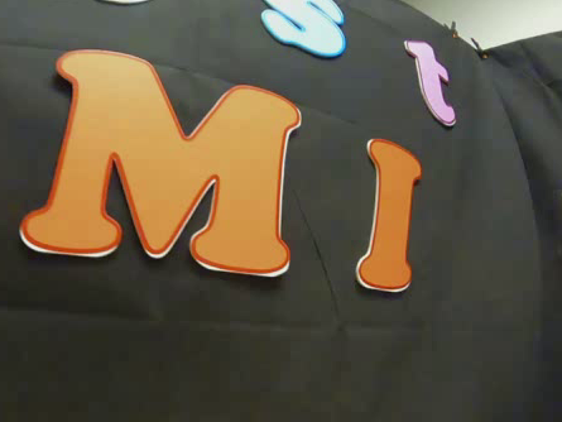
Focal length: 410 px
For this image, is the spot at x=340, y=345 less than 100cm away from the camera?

Yes

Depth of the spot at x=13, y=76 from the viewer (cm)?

Depth: 43.8cm.

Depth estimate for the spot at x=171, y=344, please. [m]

I'd say 0.489m.

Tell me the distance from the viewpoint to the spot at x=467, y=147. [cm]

The depth is 99.9cm.

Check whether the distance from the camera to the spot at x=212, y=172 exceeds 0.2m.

Yes

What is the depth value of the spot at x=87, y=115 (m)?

Around 0.481m.

